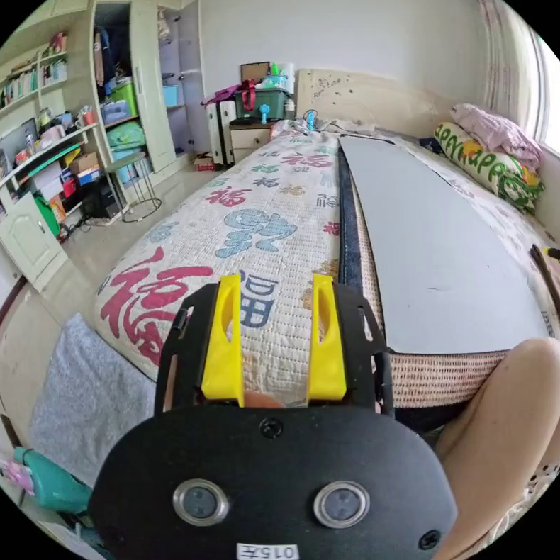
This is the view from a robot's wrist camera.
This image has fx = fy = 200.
Query: what depth is the point at (284, 154) at
(Unit: feet) Round it.
Result: 4
Query: Straight-line distance, the point at (126, 274) to the point at (262, 154), in feet? Round it.
Result: 4
Query: Along the viewing direction, how far away is the point at (262, 154), in feet? Round it.
Result: 4
Query: What depth would a depth sensor at the camera report for the point at (150, 181), in feet? Round it.
Result: 8
Query: Compare the depth of the point at (107, 175) and the point at (132, 171); which is closer to the camera?
Result: point at (107, 175)
Query: Estimate how far from the lens the point at (151, 115) is. (Unit: feet) Round it.
Result: 6
